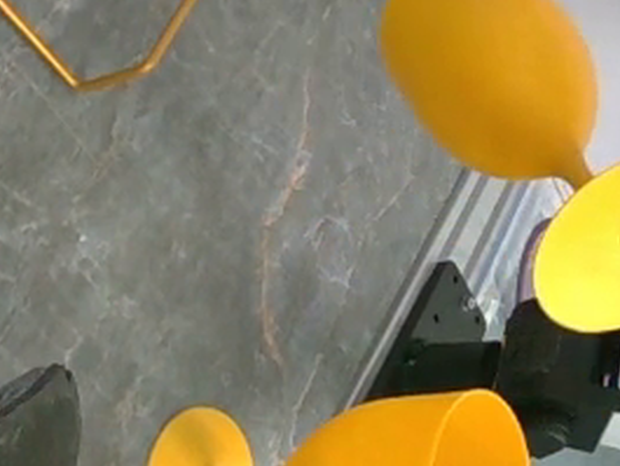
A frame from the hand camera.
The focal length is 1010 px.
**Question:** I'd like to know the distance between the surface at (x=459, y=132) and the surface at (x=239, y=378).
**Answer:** approximately 209 mm

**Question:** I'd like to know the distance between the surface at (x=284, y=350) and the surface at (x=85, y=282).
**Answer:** approximately 143 mm

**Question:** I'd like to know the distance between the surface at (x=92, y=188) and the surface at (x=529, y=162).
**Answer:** approximately 211 mm

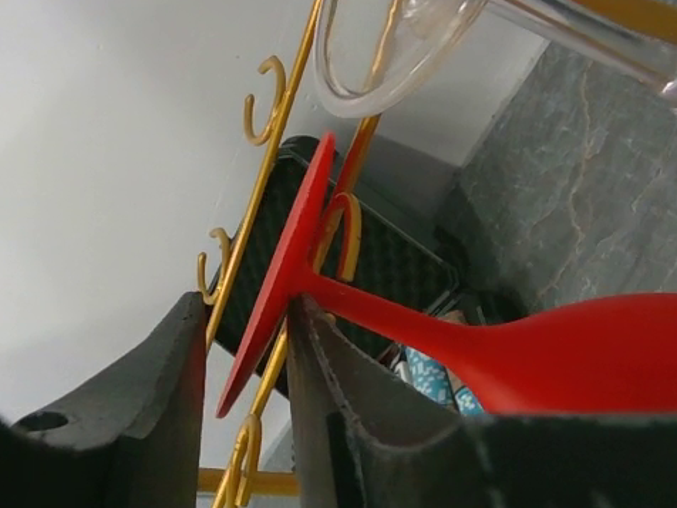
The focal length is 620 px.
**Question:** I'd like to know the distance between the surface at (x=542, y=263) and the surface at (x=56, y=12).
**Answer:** approximately 480 mm

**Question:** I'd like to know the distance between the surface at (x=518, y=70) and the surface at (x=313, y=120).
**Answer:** approximately 206 mm

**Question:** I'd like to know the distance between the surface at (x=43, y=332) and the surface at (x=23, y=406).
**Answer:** approximately 184 mm

